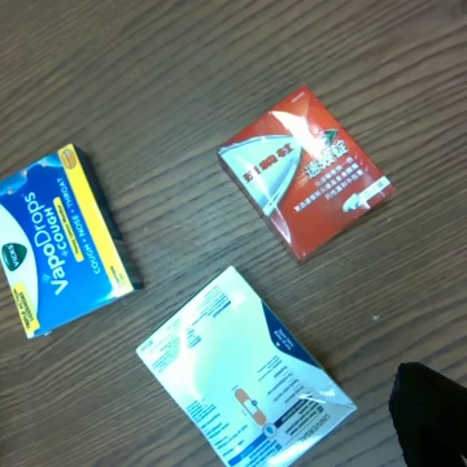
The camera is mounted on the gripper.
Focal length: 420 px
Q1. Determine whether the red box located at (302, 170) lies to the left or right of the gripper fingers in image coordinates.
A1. Right

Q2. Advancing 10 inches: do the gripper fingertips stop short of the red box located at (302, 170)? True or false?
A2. False

